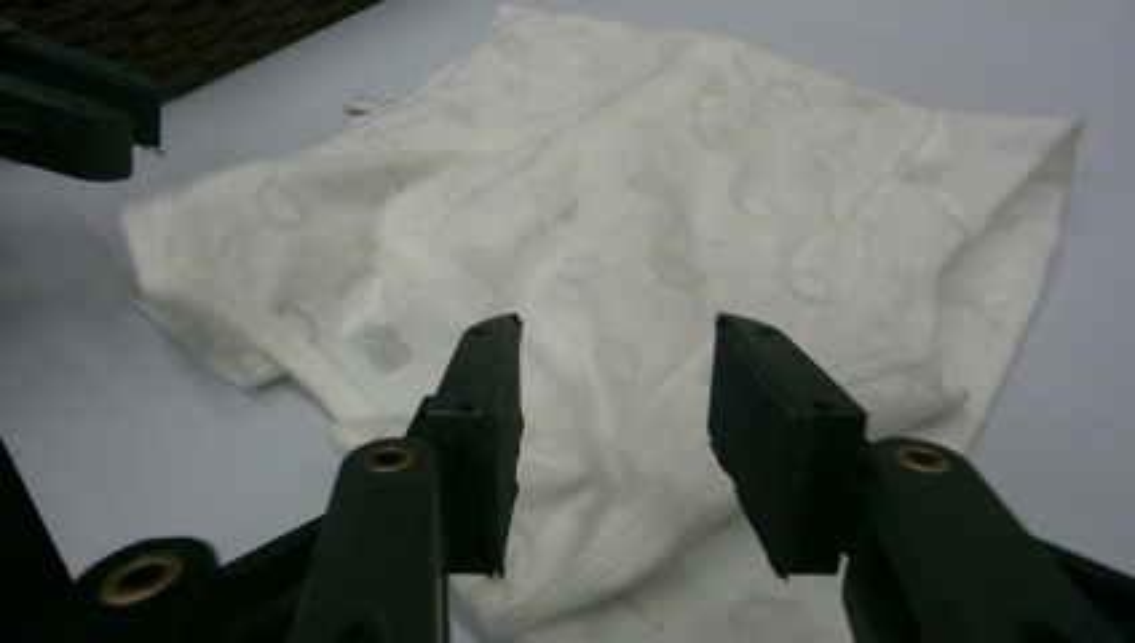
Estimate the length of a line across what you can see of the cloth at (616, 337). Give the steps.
Real size ≈ 27.0 cm
Opposite edges: (124, 220), (981, 425)
Apparent size = √((981 - 124)² + (425 - 220)²) = 881 px
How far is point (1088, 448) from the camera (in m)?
0.145
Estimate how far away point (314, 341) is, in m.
0.194
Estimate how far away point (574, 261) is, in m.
0.206
